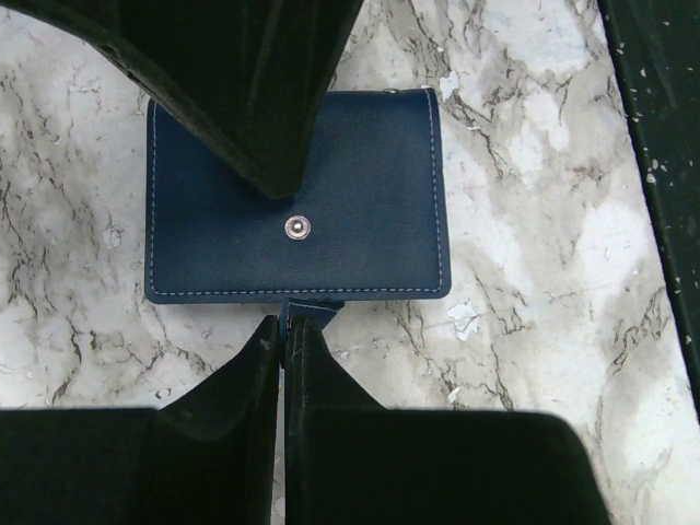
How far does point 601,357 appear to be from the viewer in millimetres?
199

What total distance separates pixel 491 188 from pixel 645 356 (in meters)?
0.093

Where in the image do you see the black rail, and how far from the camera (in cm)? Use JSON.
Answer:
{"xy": [697, 218], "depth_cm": 21.2}

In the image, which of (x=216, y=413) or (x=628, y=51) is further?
(x=628, y=51)

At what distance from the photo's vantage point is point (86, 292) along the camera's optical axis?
16.7 cm

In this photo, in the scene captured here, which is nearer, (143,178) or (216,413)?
(216,413)

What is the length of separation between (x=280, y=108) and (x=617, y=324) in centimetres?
16.2

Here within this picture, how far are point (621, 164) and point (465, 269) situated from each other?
3.23 inches

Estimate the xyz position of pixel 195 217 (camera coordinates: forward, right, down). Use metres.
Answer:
(0.157, -0.053, -0.015)

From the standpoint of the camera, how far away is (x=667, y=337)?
0.205 meters

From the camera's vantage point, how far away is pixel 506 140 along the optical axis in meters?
0.200

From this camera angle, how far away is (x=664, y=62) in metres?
0.215

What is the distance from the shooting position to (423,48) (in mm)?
197

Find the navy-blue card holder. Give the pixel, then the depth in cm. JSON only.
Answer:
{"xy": [368, 235], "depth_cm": 16.3}

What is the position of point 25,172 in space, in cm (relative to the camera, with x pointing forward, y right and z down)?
(16.6, -12.1, -3.4)

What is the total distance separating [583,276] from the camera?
0.201 m

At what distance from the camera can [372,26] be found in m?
0.194

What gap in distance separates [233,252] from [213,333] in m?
0.036
